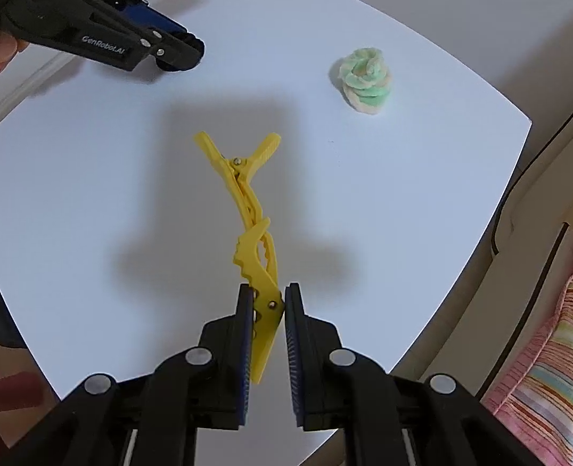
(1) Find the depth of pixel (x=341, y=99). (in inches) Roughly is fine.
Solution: 8 inches
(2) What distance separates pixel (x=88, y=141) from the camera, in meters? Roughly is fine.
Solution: 0.19 meters
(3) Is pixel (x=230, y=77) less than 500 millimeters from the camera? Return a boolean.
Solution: true
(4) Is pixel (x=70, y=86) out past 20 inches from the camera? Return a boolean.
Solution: false
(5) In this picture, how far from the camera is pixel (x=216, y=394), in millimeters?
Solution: 73 millimeters
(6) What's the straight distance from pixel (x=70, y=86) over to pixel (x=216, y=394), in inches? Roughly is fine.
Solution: 11 inches
